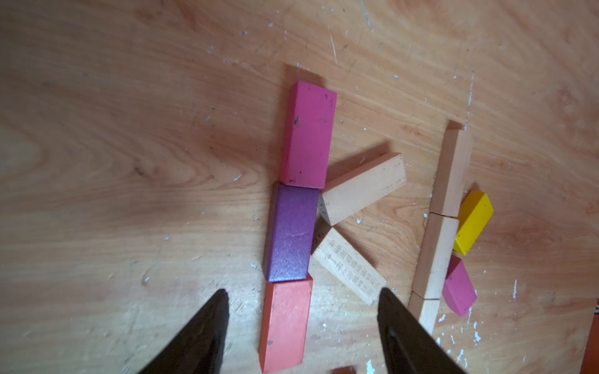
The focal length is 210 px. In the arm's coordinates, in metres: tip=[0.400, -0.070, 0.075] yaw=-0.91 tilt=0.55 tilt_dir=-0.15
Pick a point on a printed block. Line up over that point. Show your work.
Printed block: at (347, 265)
Where the gripper would land: (275, 257)
Gap right in the image ≈ 0.055 m
Gap up in the image ≈ -0.015 m
Image right, in the arm's axes = (cos(yaw), sin(yaw)) = (cos(-0.91), sin(-0.91)) = (0.614, -0.790)
Image up, in the arm's axes = (-sin(yaw), cos(yaw)) = (0.790, 0.614)
Move = gap right × image right + gap up × image up = 0.055 × (0.614, -0.790) + (-0.015) × (0.790, 0.614) = (0.022, -0.053) m
Goal = tip + move = (0.400, -0.070) + (0.022, -0.053) = (0.422, -0.123) m
Length of the move = √(0.022² + (-0.053)²) = 0.057 m
Lined up already (within 0.02 m)? 0.057 ≥ 0.02, so no
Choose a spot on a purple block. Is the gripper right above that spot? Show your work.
Purple block: at (292, 233)
Where the gripper would land: (275, 257)
Gap right in the image ≈ 0.011 m
Gap up in the image ≈ 0.014 m
Image right, in the arm's axes = (cos(yaw), sin(yaw)) = (cos(-0.91), sin(-0.91)) = (0.614, -0.790)
Image up, in the arm's axes = (-sin(yaw), cos(yaw)) = (0.790, 0.614)
Move = gap right × image right + gap up × image up = 0.011 × (0.614, -0.790) + 0.014 × (0.790, 0.614) = (0.018, 0.000) m
Goal = tip + move = (0.400, -0.070) + (0.018, 0.000) = (0.418, -0.070) m
Length of the move = √(0.018² + 0.000²) = 0.018 m
Lined up (within 0.02 m)? 0.018 < 0.02, so yes
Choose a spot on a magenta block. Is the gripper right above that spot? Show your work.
Magenta block: at (308, 136)
Where the gripper would land: (275, 257)
Gap right in the image ≈ 0.022 m
Gap up in the image ≈ 0.073 m
Image right, in the arm's axes = (cos(yaw), sin(yaw)) = (cos(-0.91), sin(-0.91)) = (0.614, -0.790)
Image up, in the arm's axes = (-sin(yaw), cos(yaw)) = (0.790, 0.614)
Move = gap right × image right + gap up × image up = 0.022 × (0.614, -0.790) + 0.073 × (0.790, 0.614) = (0.071, 0.027) m
Goal = tip + move = (0.400, -0.070) + (0.071, 0.027) = (0.471, -0.043) m
Length of the move = √(0.071² + 0.027²) = 0.076 m
Lined up (within 0.02 m)? 0.076 ≥ 0.02, so no
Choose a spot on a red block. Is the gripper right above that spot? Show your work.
Red block: at (285, 324)
Where the gripper would land: (275, 257)
Gap right in the image ≈ 0.007 m
Gap up in the image ≈ -0.046 m
Image right, in the arm's axes = (cos(yaw), sin(yaw)) = (cos(-0.91), sin(-0.91)) = (0.614, -0.790)
Image up, in the arm's axes = (-sin(yaw), cos(yaw)) = (0.790, 0.614)
Move = gap right × image right + gap up × image up = 0.007 × (0.614, -0.790) + (-0.046) × (0.790, 0.614) = (-0.032, -0.034) m
Goal = tip + move = (0.400, -0.070) + (-0.032, -0.034) = (0.368, -0.104) m
Length of the move = √((-0.032)² + (-0.034)²) = 0.047 m
Lined up (within 0.02 m)? 0.047 ≥ 0.02, so no
